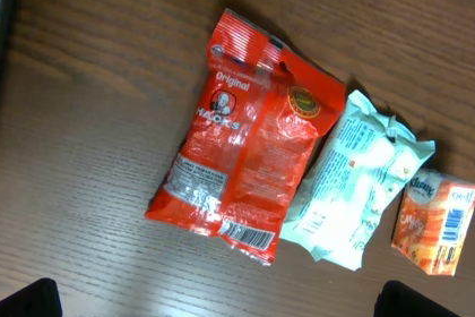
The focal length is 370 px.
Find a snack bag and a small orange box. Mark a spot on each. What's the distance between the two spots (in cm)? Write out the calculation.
Snack bag: pixel (271, 101), depth ≈ 25.8 cm
Small orange box: pixel (440, 196), depth ≈ 27.2 cm
Gap in the image plane ≈ 14.5 cm
Depth gap = 27.2 - 25.8 = 1.4 cm
Total distance = √(gap in the image plane² + depth gap²) = √(14.5² + 1.4²) = 14.6 cm
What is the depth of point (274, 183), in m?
0.27
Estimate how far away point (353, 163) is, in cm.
28.3
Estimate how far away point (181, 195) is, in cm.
27.2
